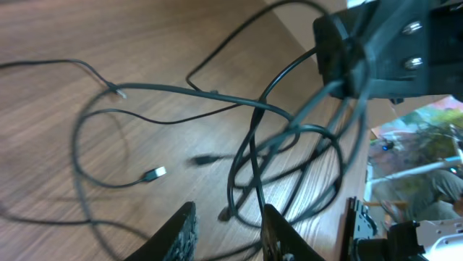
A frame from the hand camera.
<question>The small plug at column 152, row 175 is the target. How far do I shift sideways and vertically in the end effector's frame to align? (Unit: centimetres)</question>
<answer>Left 11.7 cm / down 13.8 cm.</answer>
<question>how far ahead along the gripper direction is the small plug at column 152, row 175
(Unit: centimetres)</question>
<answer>Approximately 21.0 cm.</answer>
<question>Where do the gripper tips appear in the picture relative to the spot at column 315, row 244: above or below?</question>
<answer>Above.</answer>
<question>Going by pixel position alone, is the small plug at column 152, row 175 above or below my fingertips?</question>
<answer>Above.</answer>
